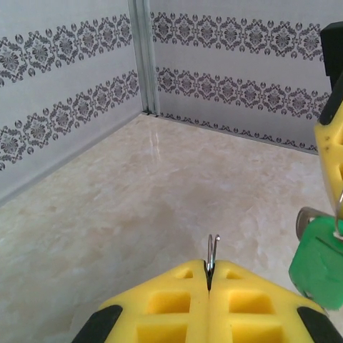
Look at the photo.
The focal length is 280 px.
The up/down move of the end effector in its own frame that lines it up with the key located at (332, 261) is 0.6 cm up.
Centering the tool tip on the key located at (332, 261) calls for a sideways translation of 4.0 cm to the right.
